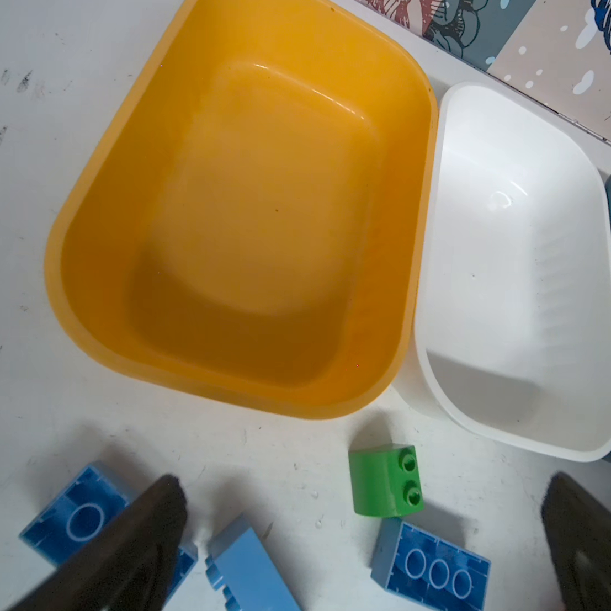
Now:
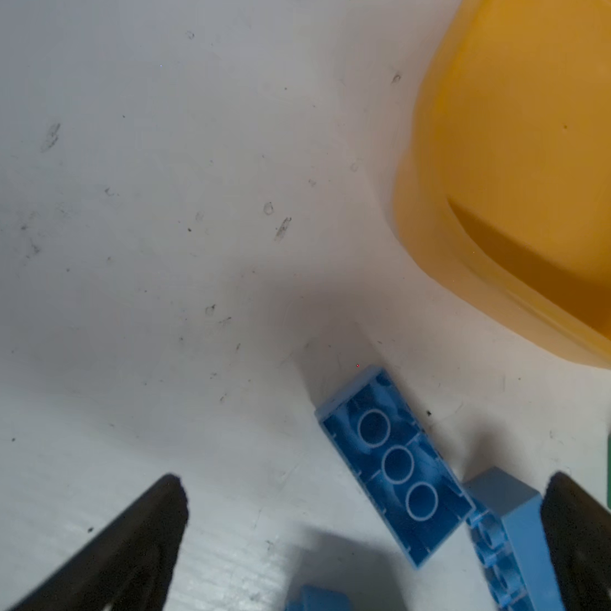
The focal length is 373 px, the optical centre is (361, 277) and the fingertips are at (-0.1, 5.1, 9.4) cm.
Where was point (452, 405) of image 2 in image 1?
[194, 471]
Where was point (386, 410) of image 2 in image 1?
[99, 501]
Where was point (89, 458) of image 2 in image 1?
out of view
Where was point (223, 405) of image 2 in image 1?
out of view
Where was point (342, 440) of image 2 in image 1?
[55, 541]
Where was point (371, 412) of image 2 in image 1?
[82, 507]
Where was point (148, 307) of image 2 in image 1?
out of view
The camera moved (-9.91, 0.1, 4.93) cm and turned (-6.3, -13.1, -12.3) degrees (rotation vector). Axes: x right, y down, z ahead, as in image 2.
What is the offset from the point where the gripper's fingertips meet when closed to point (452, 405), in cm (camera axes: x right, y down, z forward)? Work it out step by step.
Same point in image 1: (194, 471)
Lens distortion: small
Without the rotation = (194, 471) rotated by (6.3, 13.1, 12.3) degrees = (265, 383)
Disparity in x = 265 − 452 = -187 px
Pixels from centre = 265 − 361 = -96 px
Depth = (focal length × move right − pixels from centre × move ahead) ÷ disparity = (373 × (-9.91) − (-96) × 4.93) ÷ (-187) = (-3696.43 − (-473.28)) ÷ (-187) = -3223.15 ÷ (-187) = 17.2 cm
Right of the camera ≈ 4.2 cm
Down from the camera ≈ 5.6 cm
From the fingertips = (right, down, depth) − fingertips = (4.2, 5.6, 17.2) − (-0.1, 5.1, 9.4) = (4.3, 0.5, 7.8) cm
Would the fingertips close on that exact spot? no
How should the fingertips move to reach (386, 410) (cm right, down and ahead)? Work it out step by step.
Same point in image 1: (99, 501)
Lens distortion: small
Without the rotation = (99, 501) rotated by (6.3, 13.1, 12.3) degrees = (189, 384)
Disparity in x = 189 − 386 = -197 px
Pixels from centre = 189 − 361 = -172 px
Depth = (focal length × move right − pixels from centre × move ahead) ÷ disparity = (373 × (-9.91) − (-172) × 4.93) ÷ (-197) = (-3696.43 − (-847.96)) ÷ (-197) = -2848.47 ÷ (-197) = 14.5 cm
Right of the camera ≈ 1.0 cm
Down from the camera ≈ 4.8 cm
From the fingertips = (right, down, depth) − fingertips = (1.0, 4.8, 14.5) − (-0.1, 5.1, 9.4) = (1.1, -0.3, 5.1) cm
Would the fingertips close on that exact spot? no
